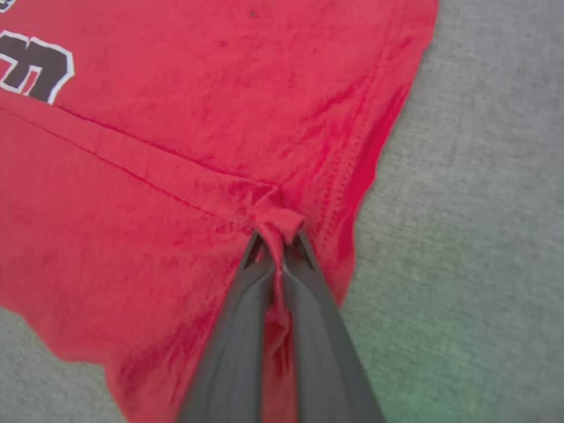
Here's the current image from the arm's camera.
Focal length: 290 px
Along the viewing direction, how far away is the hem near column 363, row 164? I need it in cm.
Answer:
10.4 centimeters
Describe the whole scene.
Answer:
A dark gripper is pinching a fold of red fabric that has visible stitched seams. The cloth lies on a grey-green surface, and part of a black and white print shows near the upper left corner.
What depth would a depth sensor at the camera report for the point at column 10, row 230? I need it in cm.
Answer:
11.5 centimeters
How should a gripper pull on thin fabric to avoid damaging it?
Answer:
Gently, without yanking.
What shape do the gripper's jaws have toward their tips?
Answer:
They taper, getting narrower toward the tips.
